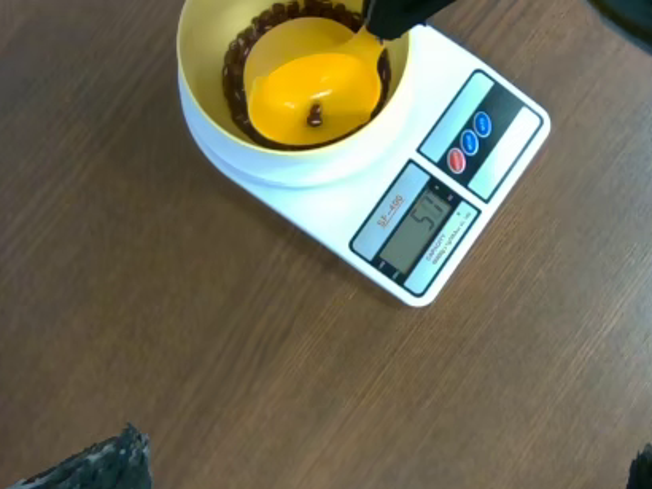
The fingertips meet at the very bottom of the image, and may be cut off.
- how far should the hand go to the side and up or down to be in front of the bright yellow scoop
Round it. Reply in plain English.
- Needs 4 cm to the left and 5 cm up to point at the bright yellow scoop.
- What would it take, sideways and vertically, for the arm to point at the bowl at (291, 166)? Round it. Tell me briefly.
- Slide 6 cm to the left and 1 cm up.
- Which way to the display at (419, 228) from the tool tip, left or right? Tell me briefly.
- The display at (419, 228)? right.
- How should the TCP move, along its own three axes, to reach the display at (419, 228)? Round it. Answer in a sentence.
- It's 1 cm to the right, 4 cm down and 23 cm forward in the gripper's frame.
